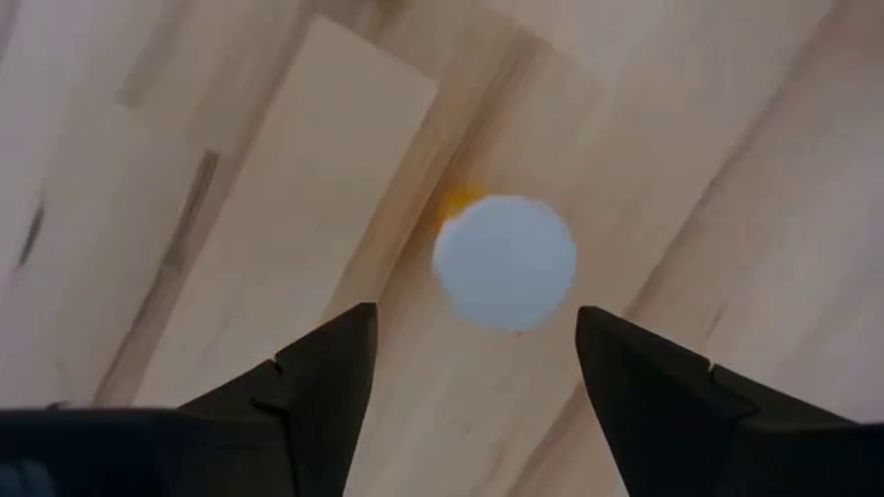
Q: Say how the jaws should travel, in their own frame, to arrive at the white cap at [504, 253].
A: right: 0.1 cm, then up: 2.6 cm, then back: 1.7 cm
